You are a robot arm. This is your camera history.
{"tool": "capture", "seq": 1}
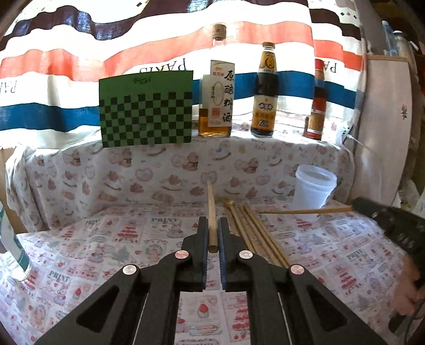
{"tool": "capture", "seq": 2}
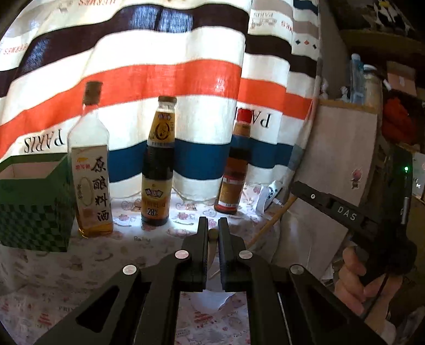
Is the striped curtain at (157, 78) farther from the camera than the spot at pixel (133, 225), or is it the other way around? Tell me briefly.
The spot at pixel (133, 225) sits farther back.
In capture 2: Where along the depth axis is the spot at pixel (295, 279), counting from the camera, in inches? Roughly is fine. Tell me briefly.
Its depth is about 2 inches.
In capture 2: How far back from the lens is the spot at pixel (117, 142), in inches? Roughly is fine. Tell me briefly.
I'd estimate 10 inches.
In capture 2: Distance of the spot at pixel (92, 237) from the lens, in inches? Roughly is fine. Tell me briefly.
9 inches, roughly.
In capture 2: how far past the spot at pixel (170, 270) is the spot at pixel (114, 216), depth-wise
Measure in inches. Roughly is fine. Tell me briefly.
Around 9 inches deeper.
